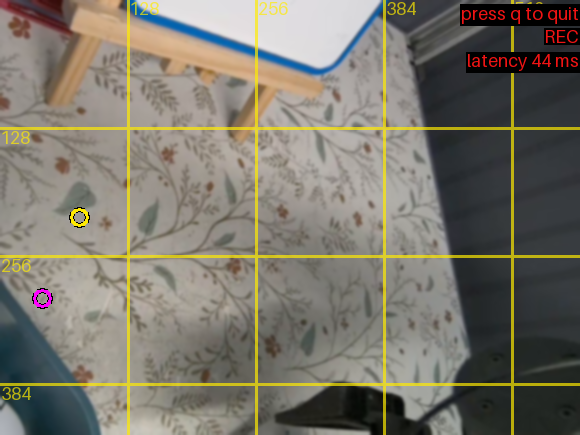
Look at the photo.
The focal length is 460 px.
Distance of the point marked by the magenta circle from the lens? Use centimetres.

Looking through the camera, the point marked by the magenta circle is about 26.8 cm away.

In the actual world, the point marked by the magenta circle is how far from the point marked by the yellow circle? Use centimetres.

In the real scene, the point marked by the magenta circle and the point marked by the yellow circle are separated by 6.0 cm, point to point.

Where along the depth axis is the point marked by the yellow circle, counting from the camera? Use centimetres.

From the look of it, the point marked by the yellow circle is 30.1 cm from the camera.

